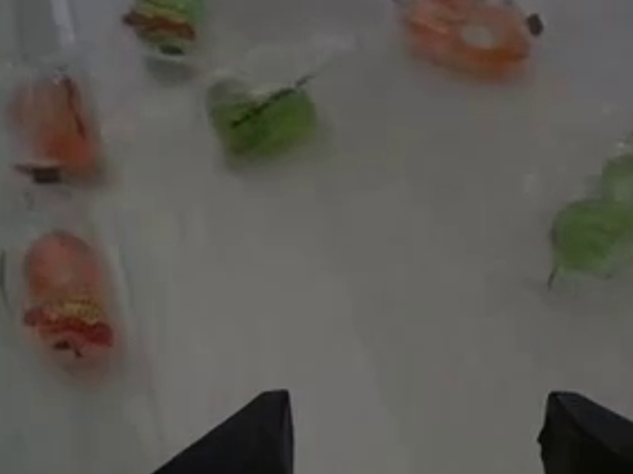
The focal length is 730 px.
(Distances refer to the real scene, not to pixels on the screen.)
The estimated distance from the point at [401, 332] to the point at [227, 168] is 8.9cm.
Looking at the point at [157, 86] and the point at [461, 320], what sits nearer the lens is the point at [461, 320].
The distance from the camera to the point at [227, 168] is 26.0cm.
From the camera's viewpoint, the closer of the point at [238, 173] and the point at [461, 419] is the point at [461, 419].
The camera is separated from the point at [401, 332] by 21.3cm.
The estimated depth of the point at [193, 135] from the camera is 27.1cm.
